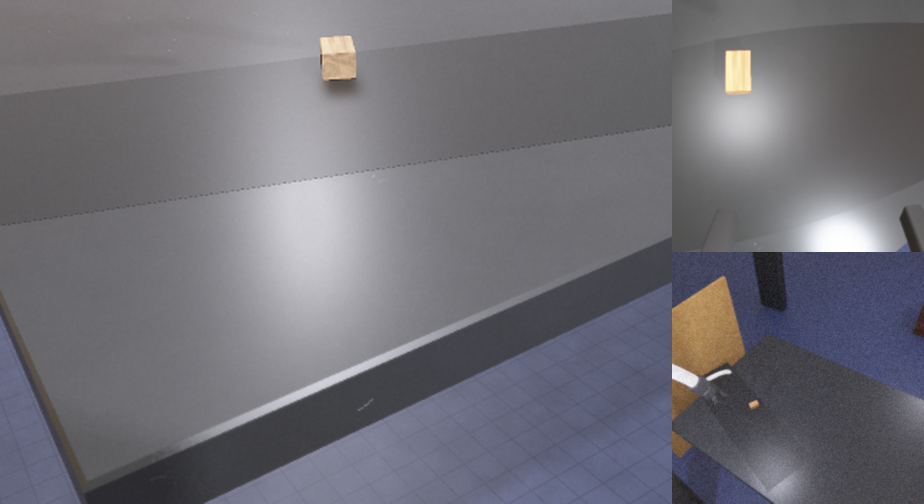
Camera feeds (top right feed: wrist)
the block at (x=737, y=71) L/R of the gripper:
left
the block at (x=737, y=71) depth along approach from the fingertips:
13.7 centimeters
